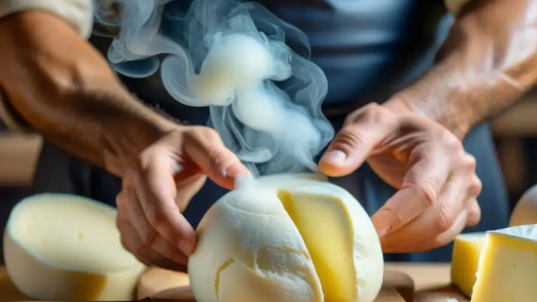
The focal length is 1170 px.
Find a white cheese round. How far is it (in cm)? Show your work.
Pixel: (286, 254)
Endpoints: (188, 263), (380, 247)
Span in pixels = √((380 - 188)² + (263 - 247)²) = 193 px
True span ≈ 14.0 cm
Distance from the camera = focal length × true span / span in pixels = 1170 × 14.0 / 193 = 84.9 cm
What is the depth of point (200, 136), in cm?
94.6
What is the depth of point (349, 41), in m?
1.113
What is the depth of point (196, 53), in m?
1.001
